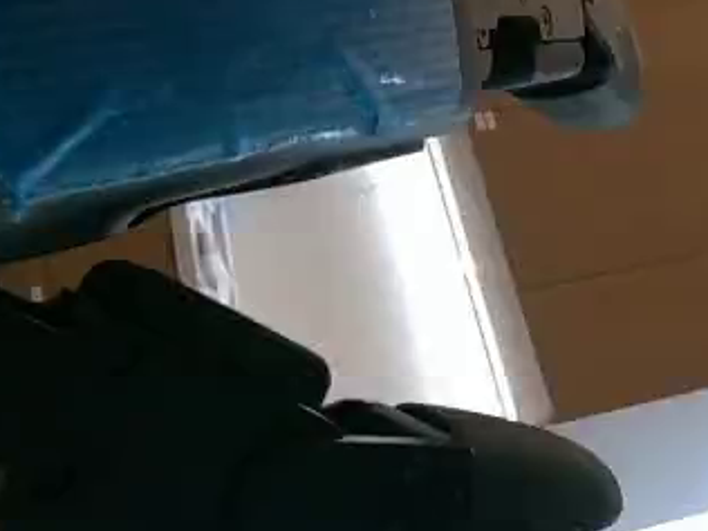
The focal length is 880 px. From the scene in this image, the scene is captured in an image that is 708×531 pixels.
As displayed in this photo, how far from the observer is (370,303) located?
221.0cm

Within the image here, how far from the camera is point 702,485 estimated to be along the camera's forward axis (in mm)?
1026

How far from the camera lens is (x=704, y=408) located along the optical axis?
3.558 ft

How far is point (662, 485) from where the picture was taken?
1.03 meters
